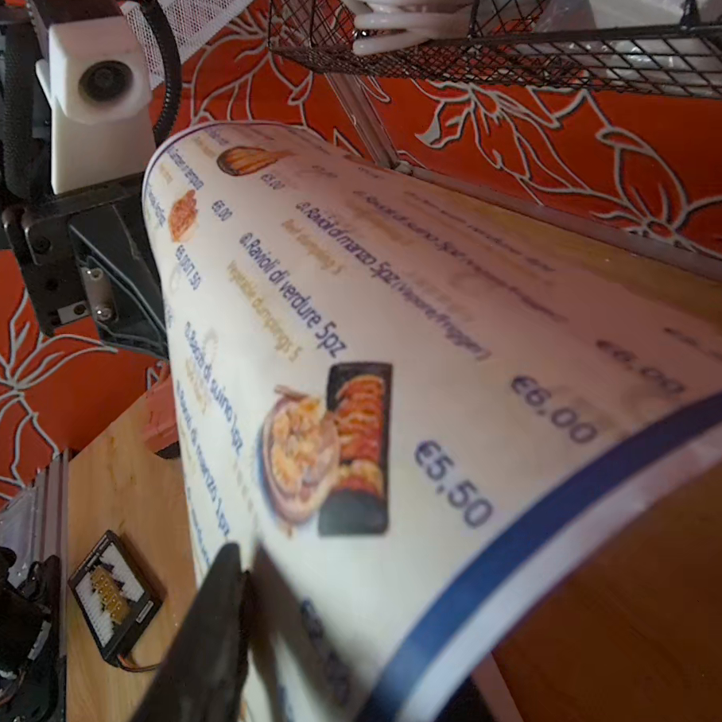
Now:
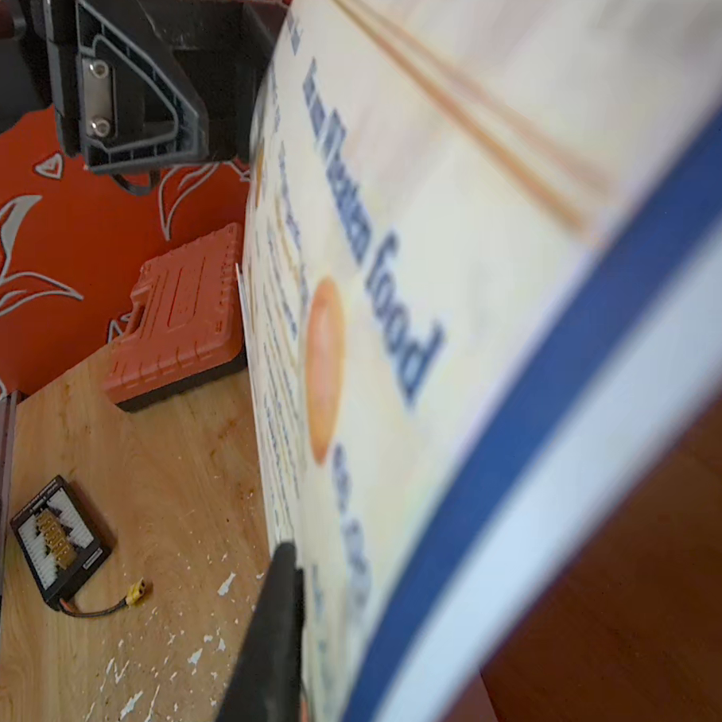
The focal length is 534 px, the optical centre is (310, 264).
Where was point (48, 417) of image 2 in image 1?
[97, 472]
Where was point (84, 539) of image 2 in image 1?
[136, 592]
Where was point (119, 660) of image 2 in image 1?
hidden
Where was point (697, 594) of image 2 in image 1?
out of view
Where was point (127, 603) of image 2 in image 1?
hidden
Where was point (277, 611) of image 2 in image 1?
on the gripper
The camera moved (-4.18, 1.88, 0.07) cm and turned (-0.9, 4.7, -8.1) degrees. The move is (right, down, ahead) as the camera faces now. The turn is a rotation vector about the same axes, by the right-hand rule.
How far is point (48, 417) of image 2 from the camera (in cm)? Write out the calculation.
Match in image 1: (97, 472)
Lens distortion: small, but non-square pixels can throw off triangulation
Estimated depth ≈ 78.1 cm
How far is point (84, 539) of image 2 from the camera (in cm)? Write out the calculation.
Match in image 1: (136, 592)
Lens distortion: small, but non-square pixels can throw off triangulation
Estimated depth ≈ 56.1 cm
